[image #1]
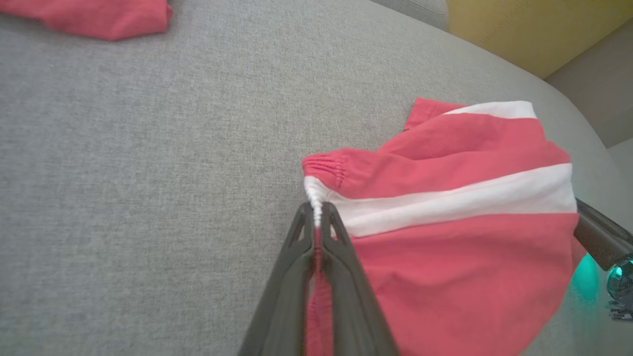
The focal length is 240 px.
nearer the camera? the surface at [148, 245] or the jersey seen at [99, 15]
the surface at [148, 245]
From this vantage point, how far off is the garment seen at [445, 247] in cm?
13.6 centimetres
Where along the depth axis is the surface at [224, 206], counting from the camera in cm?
12.7 centimetres
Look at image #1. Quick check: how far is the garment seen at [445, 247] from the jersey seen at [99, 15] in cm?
23.9 centimetres
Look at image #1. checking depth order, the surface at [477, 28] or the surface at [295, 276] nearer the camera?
the surface at [295, 276]
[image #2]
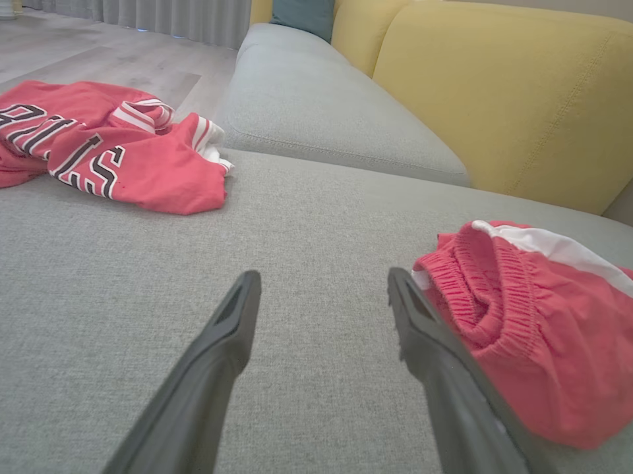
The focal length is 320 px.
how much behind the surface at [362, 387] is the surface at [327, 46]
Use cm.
181.6 centimetres
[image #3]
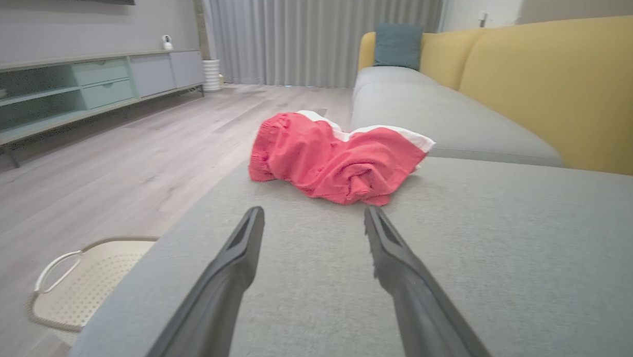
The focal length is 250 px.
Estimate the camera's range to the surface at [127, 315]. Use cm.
21.9 centimetres
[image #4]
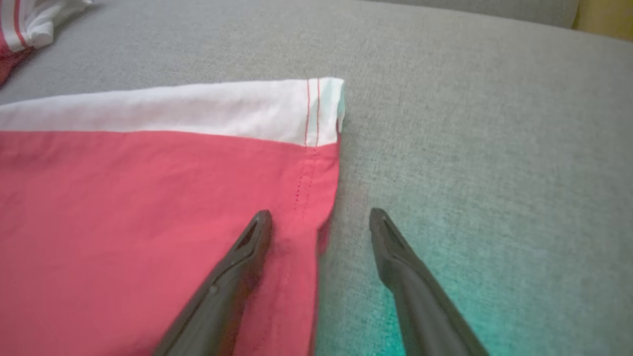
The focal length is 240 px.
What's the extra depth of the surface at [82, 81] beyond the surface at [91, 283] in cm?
8.8 centimetres
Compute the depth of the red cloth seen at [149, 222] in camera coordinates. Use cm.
10.5 centimetres
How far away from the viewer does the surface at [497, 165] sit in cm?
11.3 centimetres
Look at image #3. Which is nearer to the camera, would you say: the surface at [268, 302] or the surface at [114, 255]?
the surface at [268, 302]
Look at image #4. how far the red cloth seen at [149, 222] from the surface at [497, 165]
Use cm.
16.0 centimetres
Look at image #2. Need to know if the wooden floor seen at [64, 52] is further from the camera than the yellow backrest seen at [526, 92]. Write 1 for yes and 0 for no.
1
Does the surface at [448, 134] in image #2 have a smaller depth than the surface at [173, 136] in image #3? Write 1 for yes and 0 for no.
1
